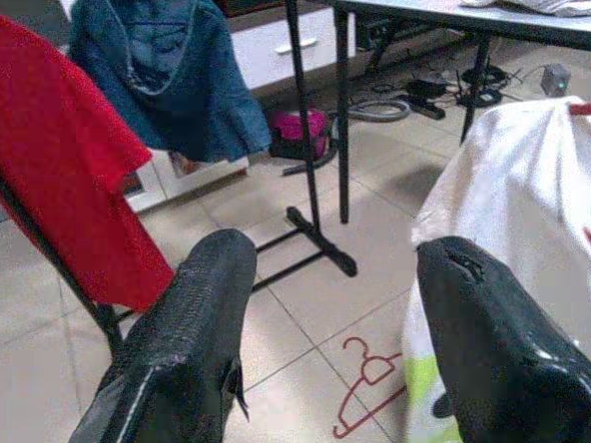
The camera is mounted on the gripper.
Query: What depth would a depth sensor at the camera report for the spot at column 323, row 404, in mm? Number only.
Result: 893
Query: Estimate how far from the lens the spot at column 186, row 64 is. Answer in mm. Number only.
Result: 708
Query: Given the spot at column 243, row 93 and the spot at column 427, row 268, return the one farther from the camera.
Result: spot at column 243, row 93
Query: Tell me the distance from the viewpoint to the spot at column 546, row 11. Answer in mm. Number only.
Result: 600
